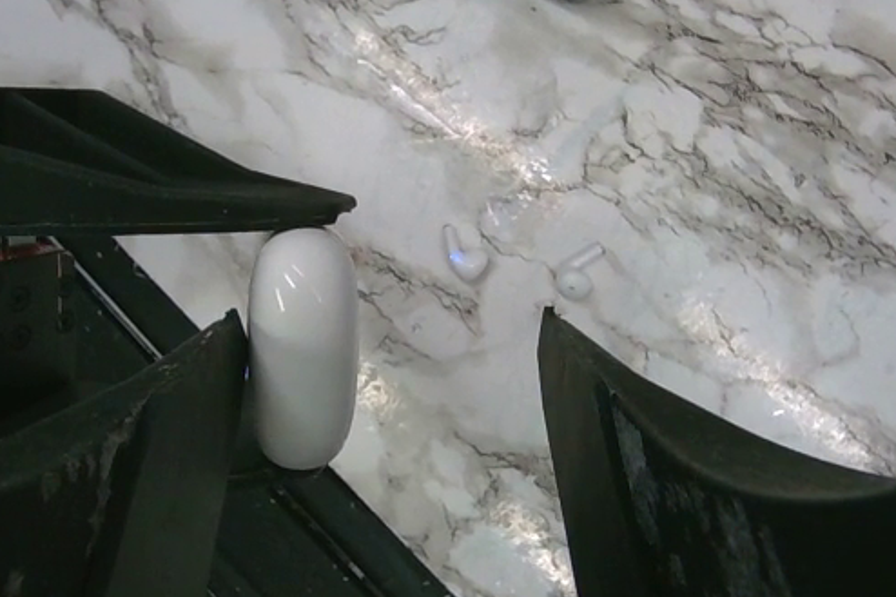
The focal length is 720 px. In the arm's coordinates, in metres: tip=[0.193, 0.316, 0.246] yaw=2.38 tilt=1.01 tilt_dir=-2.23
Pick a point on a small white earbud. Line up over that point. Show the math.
Small white earbud: at (574, 285)
Spot straight below the gripper: (484, 334)
Gap right in the image ≈ 0.047 m
Gap up in the image ≈ 0.024 m
Image right, in the arm's axes = (cos(yaw), sin(yaw)) = (cos(2.38), sin(2.38)) = (-0.724, 0.690)
Image up, in the arm's axes = (-sin(yaw), cos(yaw)) = (-0.690, -0.724)
Move = gap right × image right + gap up × image up = 0.047 × (-0.724, 0.690) + 0.024 × (-0.690, -0.724) = (-0.051, 0.015) m
Goal = tip + move = (0.193, 0.316) + (-0.051, 0.015) = (0.142, 0.331) m
Length of the move = √((-0.051)² + 0.015²) = 0.053 m
Already lined up (within 0.02 m)? 0.053 ≥ 0.02, so no
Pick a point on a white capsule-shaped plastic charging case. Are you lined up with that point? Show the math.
White capsule-shaped plastic charging case: at (303, 298)
Spot straight below the gripper: (484, 334)
Gap right in the image ≈ -0.015 m
Gap up in the image ≈ 0.007 m
Image right, in the arm's axes = (cos(yaw), sin(yaw)) = (cos(2.38), sin(2.38)) = (-0.724, 0.690)
Image up, in the arm's axes = (-sin(yaw), cos(yaw)) = (-0.690, -0.724)
Move = gap right × image right + gap up × image up = -0.015 × (-0.724, 0.690) + 0.007 × (-0.690, -0.724) = (0.006, -0.015) m
Goal = tip + move = (0.193, 0.316) + (0.006, -0.015) = (0.199, 0.301) m
Length of the move = √(0.006² + (-0.015)²) = 0.016 m
Lined up (within 0.02 m)? 0.016 < 0.02, so yes
